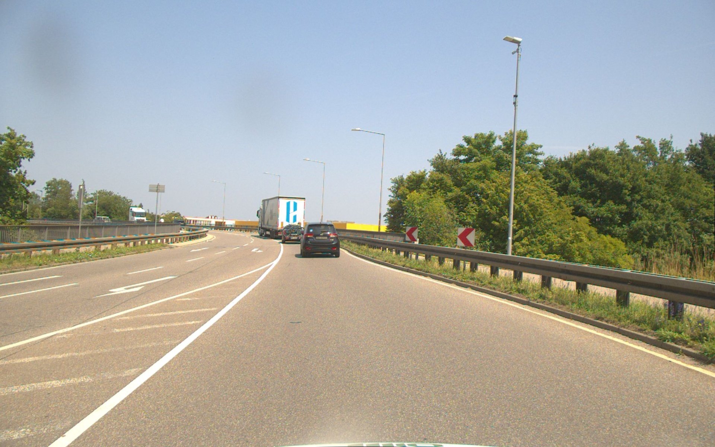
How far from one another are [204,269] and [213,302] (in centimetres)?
931

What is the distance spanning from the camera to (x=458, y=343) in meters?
7.83

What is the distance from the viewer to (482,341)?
8.05m

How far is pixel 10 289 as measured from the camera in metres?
13.9

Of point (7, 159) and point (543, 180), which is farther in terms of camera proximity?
point (543, 180)

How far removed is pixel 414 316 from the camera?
10103 millimetres

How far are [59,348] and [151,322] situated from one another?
2.01m

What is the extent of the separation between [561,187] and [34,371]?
136ft

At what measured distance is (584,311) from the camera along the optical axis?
32.6ft

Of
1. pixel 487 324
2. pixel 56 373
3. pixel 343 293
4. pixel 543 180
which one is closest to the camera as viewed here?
pixel 56 373

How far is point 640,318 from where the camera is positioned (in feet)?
29.4

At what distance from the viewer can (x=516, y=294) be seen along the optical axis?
41.1ft

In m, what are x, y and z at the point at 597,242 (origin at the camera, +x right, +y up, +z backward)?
(15.08, -1.37, -38.70)

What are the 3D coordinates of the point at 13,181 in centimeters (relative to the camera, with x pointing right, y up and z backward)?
(-1482, 157, -2548)

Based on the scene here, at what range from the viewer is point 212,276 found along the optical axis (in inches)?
699

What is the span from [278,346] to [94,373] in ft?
6.99

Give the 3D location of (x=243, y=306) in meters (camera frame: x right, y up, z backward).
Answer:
(-2.21, -1.53, -11.09)

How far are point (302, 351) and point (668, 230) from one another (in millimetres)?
39156

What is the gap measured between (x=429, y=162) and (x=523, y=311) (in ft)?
116

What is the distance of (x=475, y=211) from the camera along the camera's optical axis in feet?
118

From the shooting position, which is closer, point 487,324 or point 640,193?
point 487,324

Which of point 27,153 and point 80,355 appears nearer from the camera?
point 80,355

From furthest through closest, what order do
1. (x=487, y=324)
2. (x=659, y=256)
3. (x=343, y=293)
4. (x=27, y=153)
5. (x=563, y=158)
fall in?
1. (x=563, y=158)
2. (x=659, y=256)
3. (x=27, y=153)
4. (x=343, y=293)
5. (x=487, y=324)
